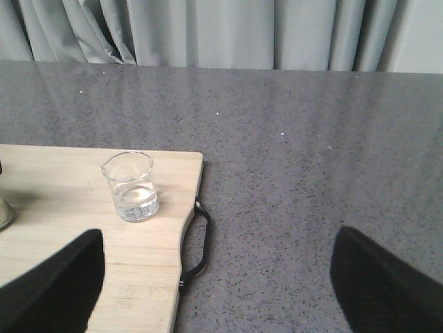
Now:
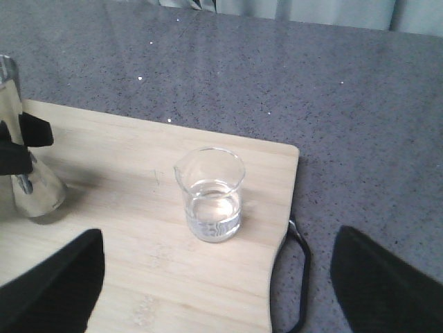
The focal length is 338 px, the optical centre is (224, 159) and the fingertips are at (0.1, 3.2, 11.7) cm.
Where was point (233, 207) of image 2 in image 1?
[150, 193]
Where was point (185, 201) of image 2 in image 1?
[113, 197]
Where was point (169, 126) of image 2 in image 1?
[99, 149]
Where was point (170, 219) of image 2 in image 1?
[103, 212]
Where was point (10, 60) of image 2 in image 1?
out of view
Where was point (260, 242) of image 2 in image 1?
[173, 216]
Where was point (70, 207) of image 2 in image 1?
[19, 216]
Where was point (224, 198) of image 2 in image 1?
[142, 188]
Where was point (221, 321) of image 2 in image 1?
[144, 268]
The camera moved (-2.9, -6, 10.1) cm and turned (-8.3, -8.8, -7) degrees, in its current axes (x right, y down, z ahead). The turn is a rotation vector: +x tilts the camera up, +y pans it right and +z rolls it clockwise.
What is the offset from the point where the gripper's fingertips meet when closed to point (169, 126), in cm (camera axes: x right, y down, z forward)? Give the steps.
Match in image 1: (99, 149)
Lens distortion: small
Without the rotation = (99, 149) rotated by (8.3, 8.8, 7) degrees = (159, 89)
Disparity in y = 89 - 126 = -37 px
Pixels from centre = 89 - 159 = -70 px
Depth = (focal length * move down - pixels from centre * move ahead) / disparity = (338 * (-6) - (-70) * 10.1) / (-37) = (-2028 - (-707)) / (-37) = -1321 / (-37) = 35.7 cm
Right of the camera = (x - centre x) * depth / focal length = (169 - 224) * 35.7 / 338 = -5.8 cm
Down from the camera = (y - centre y) * depth / focal length = (126 - 159) * 35.7 / 338 = -3.5 cm
From the fingertips = (right, down, depth) - fingertips = (-5.8, -3.5, 35.7) - (0.1, 3.2, 11.7) = (-5.9, -6.7, 24.0) cm
Is that point where the fingertips would close? no
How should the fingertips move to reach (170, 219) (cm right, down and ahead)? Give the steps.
Match in image 1: (103, 212)
Lens distortion: small
Without the rotation = (103, 212) rotated by (8.3, 8.8, 7) degrees = (157, 150)
Disparity in y = 150 - 219 = -69 px
Pixels from centre = 150 - 159 = -9 px
Depth = (focal length * move down - pixels from centre * move ahead) / disparity = (338 * (-6) - (-9) * 10.1) / (-69) = (-2028 - (-90.9)) / (-69) = -1937.1 / (-69) = 28.1 cm
Right of the camera = (x - centre x) * depth / focal length = (170 - 224) * 28.1 / 338 = -4.5 cm
Down from the camera = (y - centre y) * depth / focal length = (219 - 159) * 28.1 / 338 = 5.0 cm
From the fingertips = (right, down, depth) - fingertips = (-4.5, 5.0, 28.1) - (0.1, 3.2, 11.7) = (-4.6, 1.8, 16.4) cm
Is that point where the fingertips would close? no
